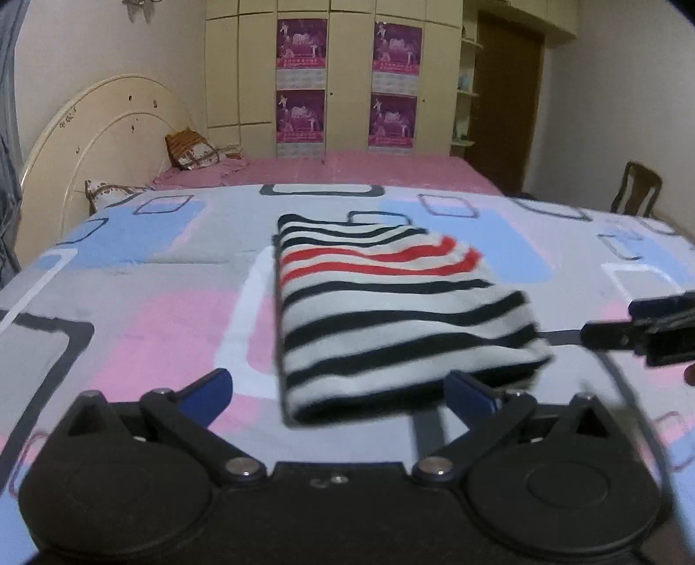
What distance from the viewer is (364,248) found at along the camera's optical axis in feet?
1.23

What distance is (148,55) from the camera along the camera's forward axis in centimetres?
126.3

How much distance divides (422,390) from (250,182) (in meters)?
1.70

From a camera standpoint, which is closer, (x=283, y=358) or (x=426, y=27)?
(x=283, y=358)

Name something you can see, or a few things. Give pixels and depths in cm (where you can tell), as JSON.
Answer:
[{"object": "wooden chair", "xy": [635, 190]}, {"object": "cream headboard", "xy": [106, 128], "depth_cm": 101.4}, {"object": "folded small garment", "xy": [391, 304], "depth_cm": 27.2}, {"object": "pink sheet", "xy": [347, 170], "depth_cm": 173.3}, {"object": "patterned bed cover", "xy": [128, 330], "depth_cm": 27.8}]

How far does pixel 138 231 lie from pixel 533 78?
394.0cm

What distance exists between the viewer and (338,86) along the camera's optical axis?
2.33 m

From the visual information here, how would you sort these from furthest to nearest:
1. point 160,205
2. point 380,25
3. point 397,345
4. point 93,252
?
point 380,25 → point 160,205 → point 93,252 → point 397,345

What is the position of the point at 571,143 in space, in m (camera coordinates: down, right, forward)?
(-1.453, 2.313, 2.557)

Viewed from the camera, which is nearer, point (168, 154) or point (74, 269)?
point (74, 269)

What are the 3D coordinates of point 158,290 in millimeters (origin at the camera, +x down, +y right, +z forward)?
(7, -223, 340)

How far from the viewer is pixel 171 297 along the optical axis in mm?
331

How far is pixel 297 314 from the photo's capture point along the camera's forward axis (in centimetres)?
26.6

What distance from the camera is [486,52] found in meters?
2.51

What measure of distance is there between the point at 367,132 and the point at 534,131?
209.8cm

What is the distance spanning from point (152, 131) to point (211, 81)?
1094 millimetres

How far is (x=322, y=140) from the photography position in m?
2.57

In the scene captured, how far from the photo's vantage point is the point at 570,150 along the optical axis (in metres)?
2.60
